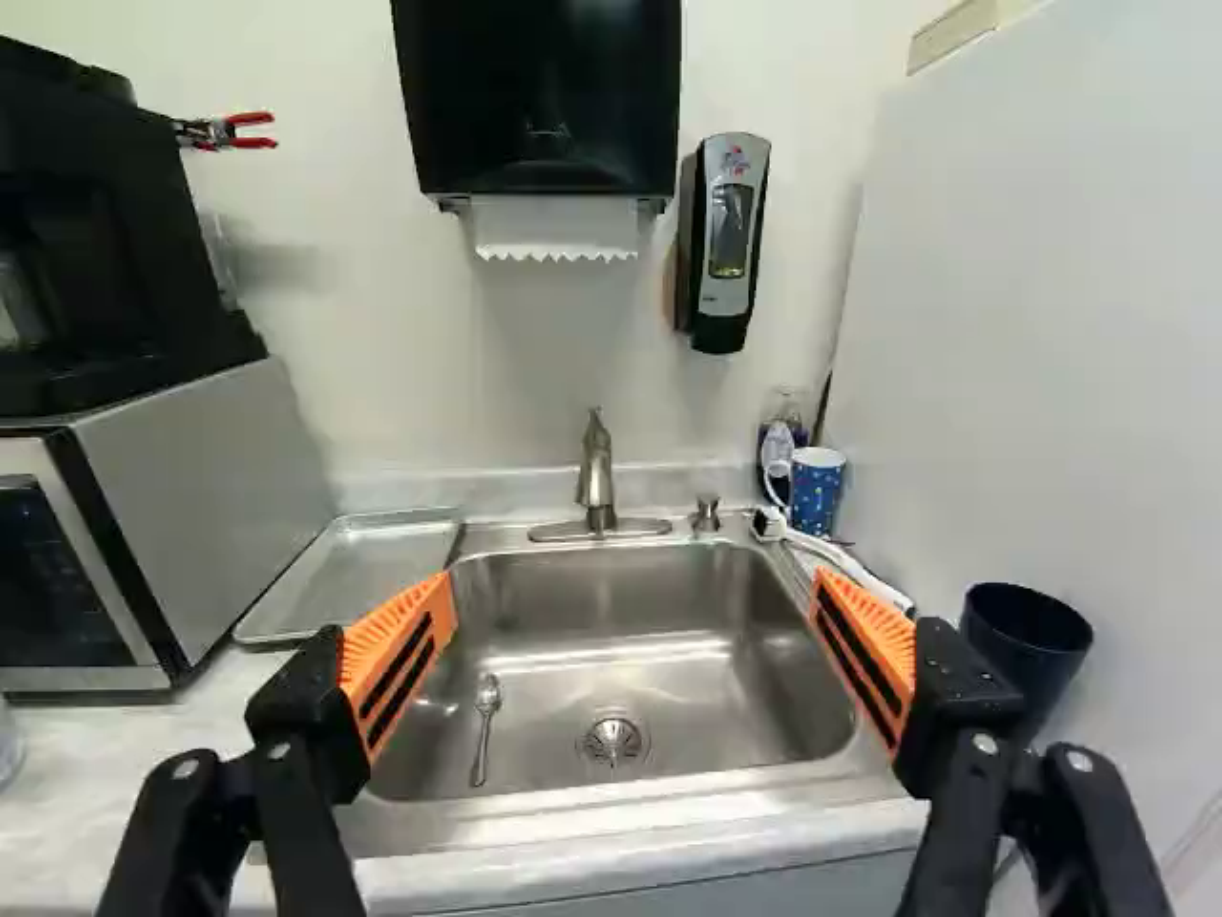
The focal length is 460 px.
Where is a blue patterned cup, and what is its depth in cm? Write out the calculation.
Pixel: (816, 495)
Endpoints: (794, 528), (807, 448)
Size in the image = √((807 - 794)² + (528 - 448)²) = 81 px
Actual size ≈ 13.9 cm
Depth = focal length · actual size / size in the image = 460 · 13.9 / 81 = 78.9 cm
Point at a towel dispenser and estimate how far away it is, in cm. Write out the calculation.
Pixel: (539, 96)
Endpoints: (403, 100), (678, 100)
Size in the image = 678 - 403 = 275 px
Actual size ≈ 28.9 cm
Depth = focal length · actual size / size in the image = 460 · 28.9 / 275 = 48.3 cm
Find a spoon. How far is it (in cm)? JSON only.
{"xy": [482, 726], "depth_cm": 70.3}
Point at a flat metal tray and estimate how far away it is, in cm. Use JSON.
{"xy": [352, 575], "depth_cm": 71.2}
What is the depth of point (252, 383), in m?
0.657
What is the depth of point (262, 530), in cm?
67.0
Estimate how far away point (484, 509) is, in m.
0.881
